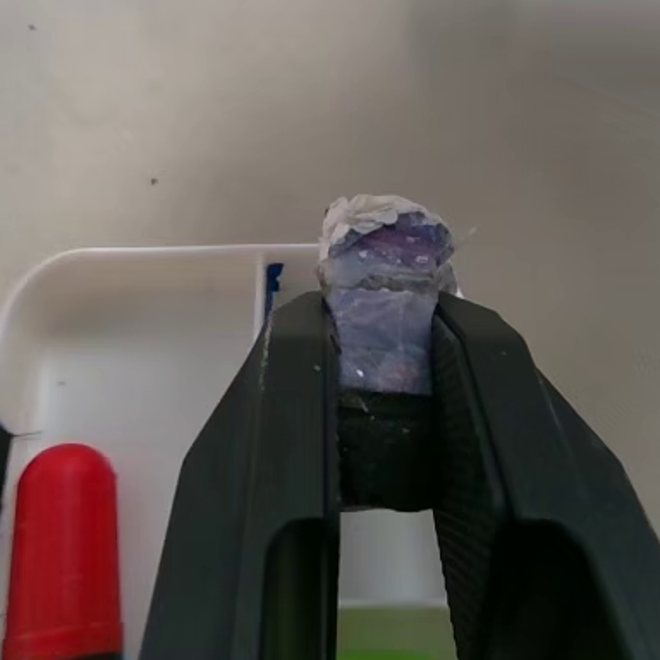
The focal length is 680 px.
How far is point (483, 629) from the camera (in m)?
0.065
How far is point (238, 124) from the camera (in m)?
0.169
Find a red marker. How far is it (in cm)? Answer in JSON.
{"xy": [64, 629], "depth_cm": 10.2}
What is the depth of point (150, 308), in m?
0.137
